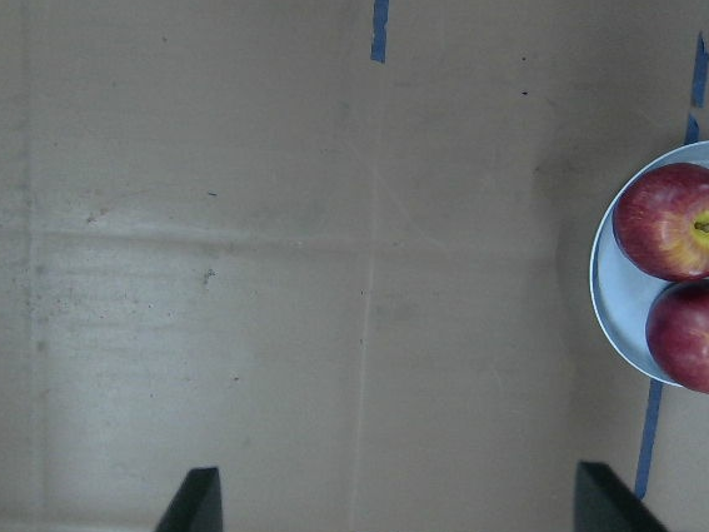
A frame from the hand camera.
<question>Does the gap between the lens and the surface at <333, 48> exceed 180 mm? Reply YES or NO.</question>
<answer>YES</answer>
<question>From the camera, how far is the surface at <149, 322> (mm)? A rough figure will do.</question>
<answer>approx. 439 mm</answer>
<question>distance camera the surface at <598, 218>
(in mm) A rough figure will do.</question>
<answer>approx. 436 mm</answer>
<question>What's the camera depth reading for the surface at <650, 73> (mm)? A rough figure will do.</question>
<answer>approx. 421 mm</answer>
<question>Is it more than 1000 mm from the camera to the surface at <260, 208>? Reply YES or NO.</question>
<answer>NO</answer>
